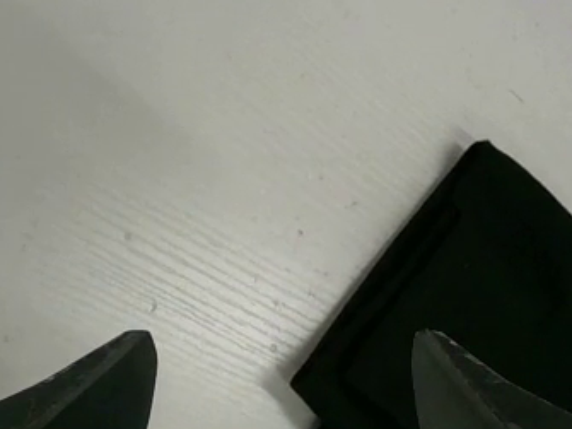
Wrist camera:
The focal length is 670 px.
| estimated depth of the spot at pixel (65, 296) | 21.4cm |
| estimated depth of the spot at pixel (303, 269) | 25.7cm |
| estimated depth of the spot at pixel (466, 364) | 11.6cm |
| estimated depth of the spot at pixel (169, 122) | 24.0cm |
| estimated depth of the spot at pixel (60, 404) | 9.8cm |
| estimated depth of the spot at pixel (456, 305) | 28.1cm |
